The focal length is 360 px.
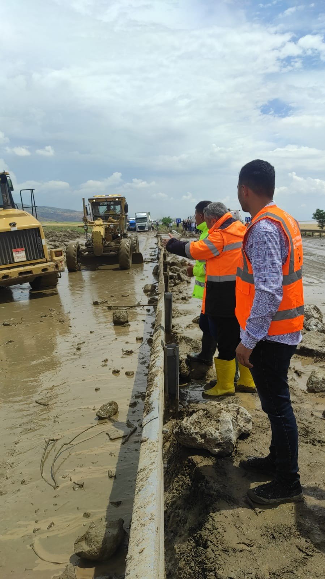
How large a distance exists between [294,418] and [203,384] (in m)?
2.05

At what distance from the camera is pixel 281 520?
1998 mm

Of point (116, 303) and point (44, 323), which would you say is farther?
point (116, 303)

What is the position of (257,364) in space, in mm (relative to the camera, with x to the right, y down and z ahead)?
(582, 460, 2193)

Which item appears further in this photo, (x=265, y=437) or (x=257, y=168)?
(x=265, y=437)

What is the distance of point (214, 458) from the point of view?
258 cm

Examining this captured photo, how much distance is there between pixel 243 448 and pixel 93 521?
3.83 ft

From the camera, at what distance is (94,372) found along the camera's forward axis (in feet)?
14.7

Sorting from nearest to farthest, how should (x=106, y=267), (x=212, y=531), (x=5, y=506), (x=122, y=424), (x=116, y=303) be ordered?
(x=212, y=531) → (x=5, y=506) → (x=122, y=424) → (x=116, y=303) → (x=106, y=267)

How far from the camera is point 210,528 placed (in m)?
1.99

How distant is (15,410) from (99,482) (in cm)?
150

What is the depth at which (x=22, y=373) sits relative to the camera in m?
4.62

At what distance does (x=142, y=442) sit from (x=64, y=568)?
0.83m

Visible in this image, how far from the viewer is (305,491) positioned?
7.22 ft

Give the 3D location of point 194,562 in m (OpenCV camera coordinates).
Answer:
(0.16, 1.41, 1.84)

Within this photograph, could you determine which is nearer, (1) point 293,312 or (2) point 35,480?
(1) point 293,312

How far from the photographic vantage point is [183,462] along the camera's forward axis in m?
2.64

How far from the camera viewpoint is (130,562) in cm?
130

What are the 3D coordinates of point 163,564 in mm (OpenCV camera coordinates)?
(6, 1186, 1542)

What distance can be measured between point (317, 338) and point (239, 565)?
12.9 feet

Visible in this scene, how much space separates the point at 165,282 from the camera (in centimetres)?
860

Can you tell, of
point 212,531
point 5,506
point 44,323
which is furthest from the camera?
point 44,323

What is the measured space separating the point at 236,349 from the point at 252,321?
22 centimetres
